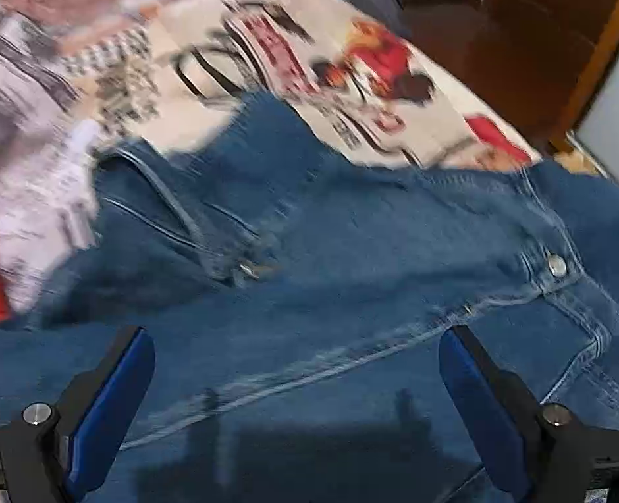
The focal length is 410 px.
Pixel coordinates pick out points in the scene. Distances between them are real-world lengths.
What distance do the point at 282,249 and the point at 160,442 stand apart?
146 millimetres

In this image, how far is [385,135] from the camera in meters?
0.348

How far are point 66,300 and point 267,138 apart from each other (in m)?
0.172

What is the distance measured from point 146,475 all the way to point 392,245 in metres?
0.216

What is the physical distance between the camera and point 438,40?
4.831 feet

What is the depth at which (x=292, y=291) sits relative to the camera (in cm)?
24.7

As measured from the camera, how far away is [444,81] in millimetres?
486

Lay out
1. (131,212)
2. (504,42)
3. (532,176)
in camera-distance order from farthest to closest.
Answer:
(504,42), (532,176), (131,212)

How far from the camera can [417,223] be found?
0.982 feet

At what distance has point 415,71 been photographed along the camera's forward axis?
473 millimetres

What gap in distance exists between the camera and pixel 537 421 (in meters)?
0.068

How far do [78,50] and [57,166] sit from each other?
0.209 metres

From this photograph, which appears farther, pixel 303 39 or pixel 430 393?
pixel 303 39

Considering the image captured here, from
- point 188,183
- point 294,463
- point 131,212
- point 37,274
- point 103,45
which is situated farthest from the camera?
point 103,45

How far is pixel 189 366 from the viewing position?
0.205m

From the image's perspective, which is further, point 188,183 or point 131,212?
point 188,183

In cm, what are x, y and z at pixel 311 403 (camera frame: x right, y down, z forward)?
(0.1, 7.7, 19.3)

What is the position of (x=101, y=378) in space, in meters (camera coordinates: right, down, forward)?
(-0.048, 0.030, 0.082)

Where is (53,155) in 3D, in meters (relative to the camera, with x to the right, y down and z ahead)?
(-0.267, -0.096, 0.352)

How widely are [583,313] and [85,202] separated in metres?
0.391

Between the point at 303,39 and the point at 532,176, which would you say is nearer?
the point at 532,176

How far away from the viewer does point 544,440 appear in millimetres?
65

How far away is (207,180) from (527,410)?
23.3cm
